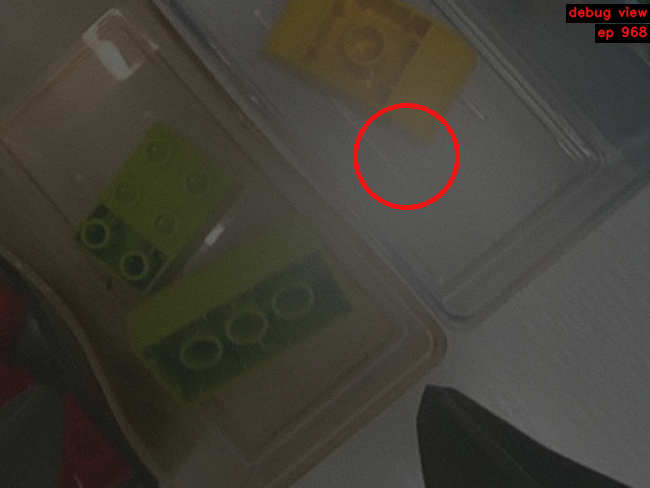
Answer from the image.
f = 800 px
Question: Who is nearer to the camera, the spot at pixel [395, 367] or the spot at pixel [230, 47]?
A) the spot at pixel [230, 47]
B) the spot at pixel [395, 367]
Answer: B

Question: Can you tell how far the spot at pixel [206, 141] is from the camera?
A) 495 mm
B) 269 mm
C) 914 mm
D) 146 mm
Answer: B

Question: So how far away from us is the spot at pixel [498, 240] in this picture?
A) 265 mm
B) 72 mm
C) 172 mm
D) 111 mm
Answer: A

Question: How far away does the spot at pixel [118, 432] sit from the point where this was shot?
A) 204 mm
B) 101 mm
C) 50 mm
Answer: A

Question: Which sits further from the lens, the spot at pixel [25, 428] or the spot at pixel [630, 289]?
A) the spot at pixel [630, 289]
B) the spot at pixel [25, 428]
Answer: A

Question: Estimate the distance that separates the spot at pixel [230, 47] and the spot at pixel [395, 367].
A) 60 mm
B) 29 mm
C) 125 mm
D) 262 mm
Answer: C

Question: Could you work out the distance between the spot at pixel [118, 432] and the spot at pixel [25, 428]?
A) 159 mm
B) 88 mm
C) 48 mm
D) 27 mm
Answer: B

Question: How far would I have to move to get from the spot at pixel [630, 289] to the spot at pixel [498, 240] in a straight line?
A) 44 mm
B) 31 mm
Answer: A

